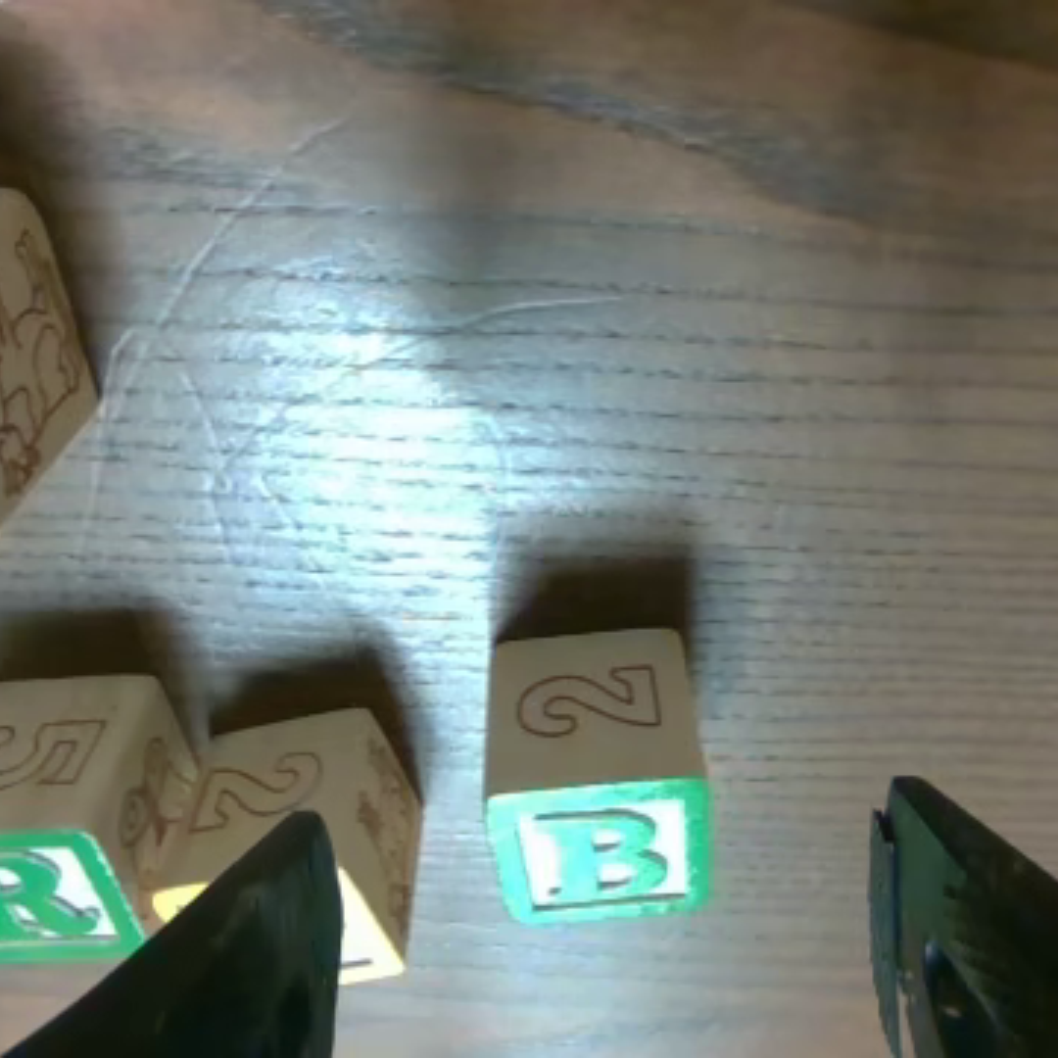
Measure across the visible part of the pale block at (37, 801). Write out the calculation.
Actual size ≈ 4.1 cm
Opposite edges: (32, 682), (44, 958)
Apparent size = √((44 − 32)² + (958 − 682)²) = 276 px
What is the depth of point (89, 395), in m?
0.121
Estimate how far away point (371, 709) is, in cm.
15.7
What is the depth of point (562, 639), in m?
0.149
